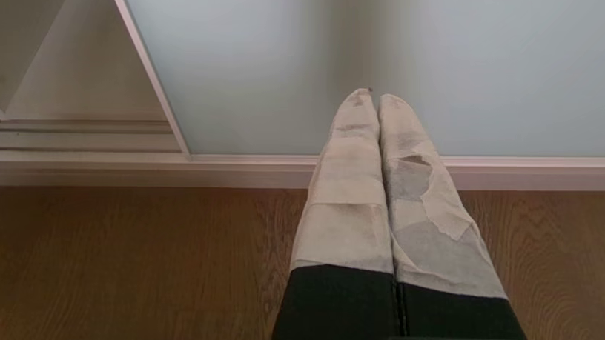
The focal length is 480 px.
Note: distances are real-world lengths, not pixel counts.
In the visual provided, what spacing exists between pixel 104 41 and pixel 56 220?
39.0cm

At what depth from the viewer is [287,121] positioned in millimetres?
769

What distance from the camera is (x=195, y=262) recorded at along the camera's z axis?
2.759ft

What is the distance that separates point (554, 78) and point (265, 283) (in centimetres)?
55.6

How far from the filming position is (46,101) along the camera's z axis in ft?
3.094

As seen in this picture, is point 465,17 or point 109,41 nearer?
point 465,17

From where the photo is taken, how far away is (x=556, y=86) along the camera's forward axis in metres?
0.683

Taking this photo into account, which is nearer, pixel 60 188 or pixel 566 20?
pixel 566 20

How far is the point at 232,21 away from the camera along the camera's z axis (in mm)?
597

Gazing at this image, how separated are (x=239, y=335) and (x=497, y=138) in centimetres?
52.9

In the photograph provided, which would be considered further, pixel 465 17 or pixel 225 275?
pixel 225 275

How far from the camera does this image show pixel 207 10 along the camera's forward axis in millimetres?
584

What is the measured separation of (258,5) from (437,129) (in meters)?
0.365

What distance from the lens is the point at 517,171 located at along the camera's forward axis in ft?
2.795

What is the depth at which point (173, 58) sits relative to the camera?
2.159 feet

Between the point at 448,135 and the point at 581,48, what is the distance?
0.241 meters

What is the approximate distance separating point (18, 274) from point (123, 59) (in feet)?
1.459

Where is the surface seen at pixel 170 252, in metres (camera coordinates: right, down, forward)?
(-0.226, 0.141, 0.851)

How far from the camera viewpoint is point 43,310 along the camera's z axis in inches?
31.76

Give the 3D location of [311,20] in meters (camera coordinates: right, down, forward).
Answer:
(0.012, -0.189, 0.591)

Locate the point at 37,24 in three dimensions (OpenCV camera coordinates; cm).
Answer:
(-54.5, -30.1, 99.3)
